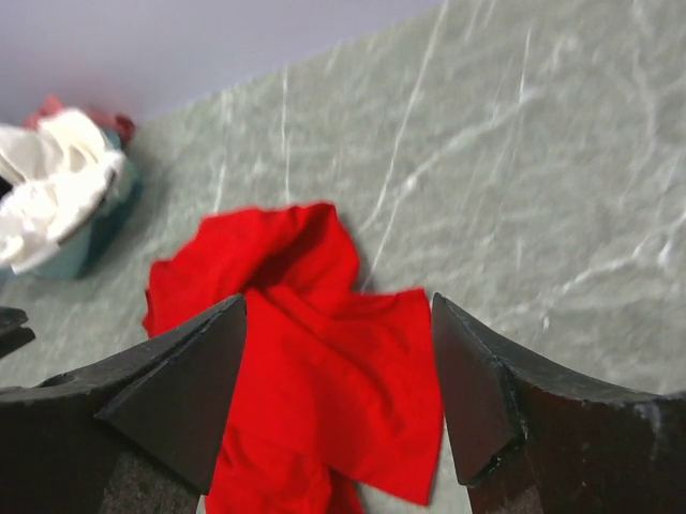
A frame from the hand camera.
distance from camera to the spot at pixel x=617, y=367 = 27.2 cm
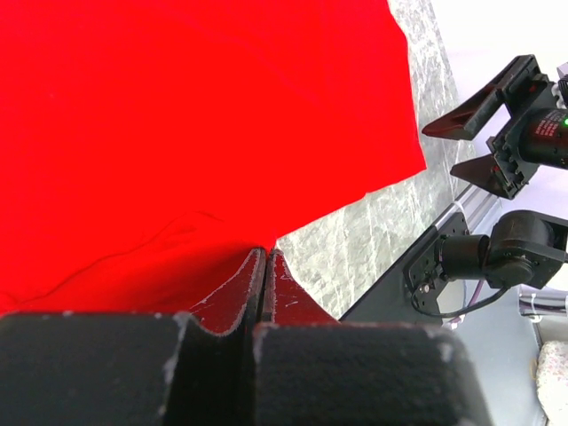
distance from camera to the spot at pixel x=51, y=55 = 20.8 cm
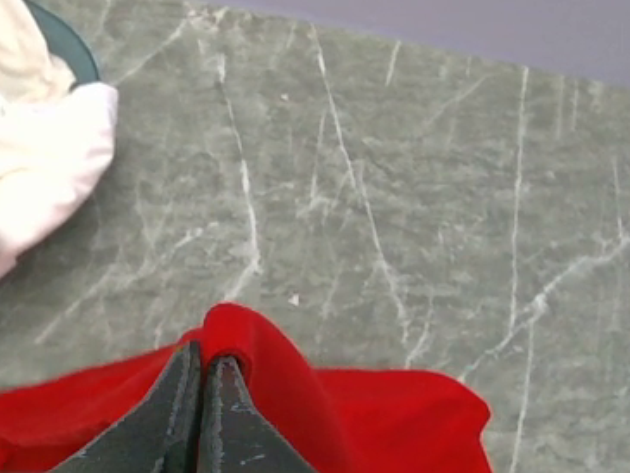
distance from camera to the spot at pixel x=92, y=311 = 46.6 cm
